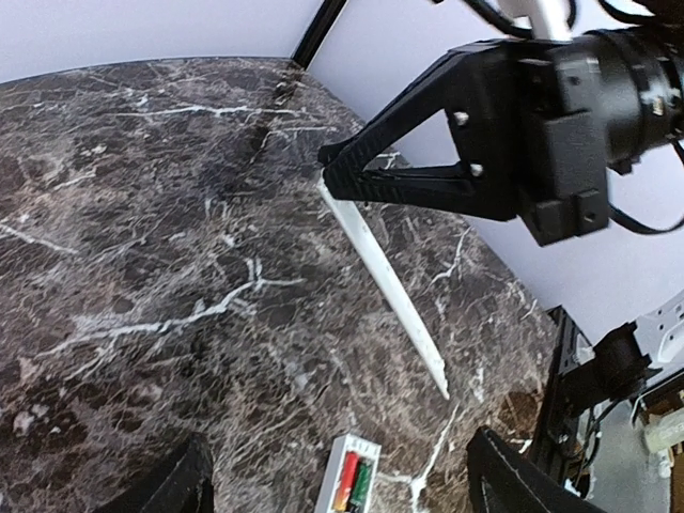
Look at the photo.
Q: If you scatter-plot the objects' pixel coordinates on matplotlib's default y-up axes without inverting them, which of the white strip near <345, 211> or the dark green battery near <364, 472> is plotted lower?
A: the white strip
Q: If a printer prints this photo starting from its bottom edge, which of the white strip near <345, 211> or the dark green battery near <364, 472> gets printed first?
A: the dark green battery
